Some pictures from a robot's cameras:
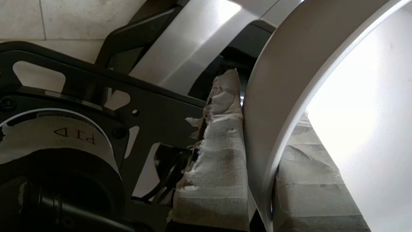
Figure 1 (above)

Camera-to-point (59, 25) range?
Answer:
Roughly 63.6 cm from the viewpoint.
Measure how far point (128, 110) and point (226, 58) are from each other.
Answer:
I'd say 30.0 cm.
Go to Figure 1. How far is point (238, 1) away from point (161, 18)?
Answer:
Roughly 11.2 cm in a straight line.
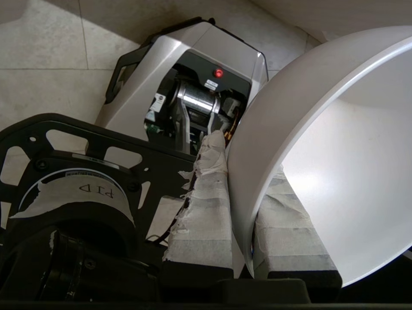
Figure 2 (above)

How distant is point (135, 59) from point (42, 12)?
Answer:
Just about 36.9 cm.
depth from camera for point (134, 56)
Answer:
It's 84.7 cm away.
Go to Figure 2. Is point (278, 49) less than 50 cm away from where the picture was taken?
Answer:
Nope.
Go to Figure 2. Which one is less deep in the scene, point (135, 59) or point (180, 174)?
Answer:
Point (180, 174) is closer to the camera.
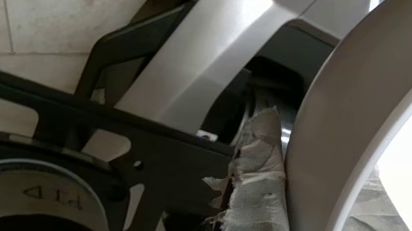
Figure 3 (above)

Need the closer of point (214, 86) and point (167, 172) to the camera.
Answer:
Point (167, 172) is closer.
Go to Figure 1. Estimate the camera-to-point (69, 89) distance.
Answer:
Somewhere near 26.4 cm.
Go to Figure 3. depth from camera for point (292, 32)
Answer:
Depth: 52.6 cm.
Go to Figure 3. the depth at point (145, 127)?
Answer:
That's 28.3 cm.
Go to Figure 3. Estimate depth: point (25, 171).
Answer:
24.8 cm, roughly.
